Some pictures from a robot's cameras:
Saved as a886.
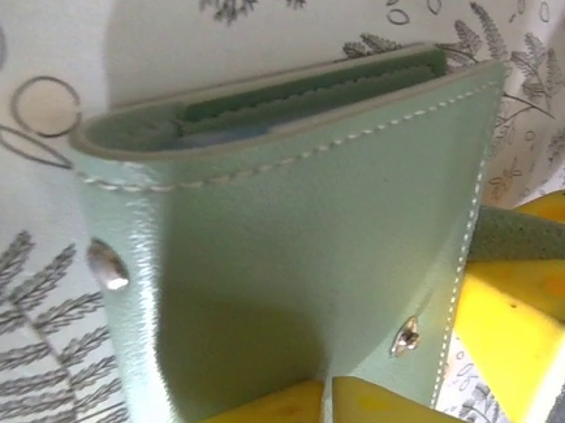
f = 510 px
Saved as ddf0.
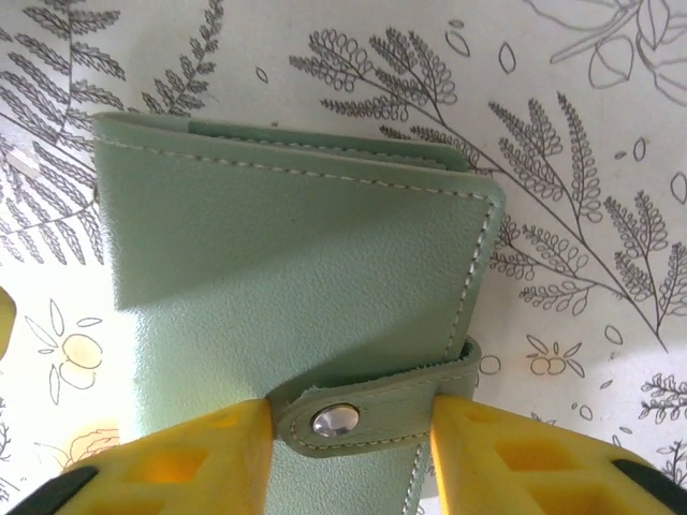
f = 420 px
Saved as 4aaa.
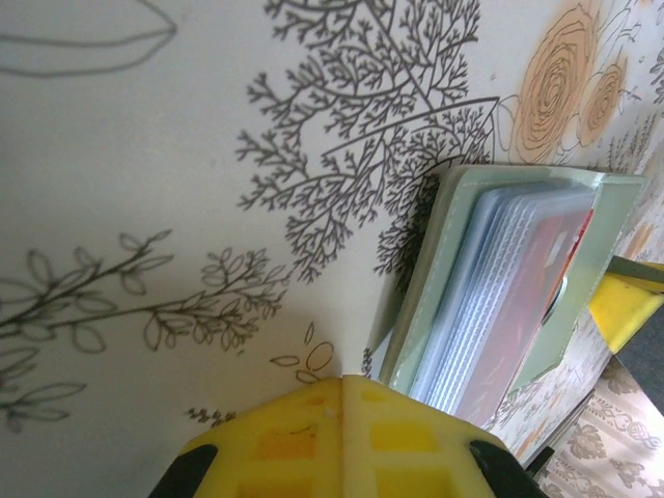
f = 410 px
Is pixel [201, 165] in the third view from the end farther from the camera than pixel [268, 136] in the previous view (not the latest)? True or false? false
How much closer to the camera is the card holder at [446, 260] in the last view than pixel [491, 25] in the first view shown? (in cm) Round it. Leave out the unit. 2
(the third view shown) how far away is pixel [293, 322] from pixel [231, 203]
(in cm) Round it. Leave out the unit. 3
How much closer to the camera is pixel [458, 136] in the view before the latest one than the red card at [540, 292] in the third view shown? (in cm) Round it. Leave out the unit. 2
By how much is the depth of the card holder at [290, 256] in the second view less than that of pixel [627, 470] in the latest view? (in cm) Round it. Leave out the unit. 58
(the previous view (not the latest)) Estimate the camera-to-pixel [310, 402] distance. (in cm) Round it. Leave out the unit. 9
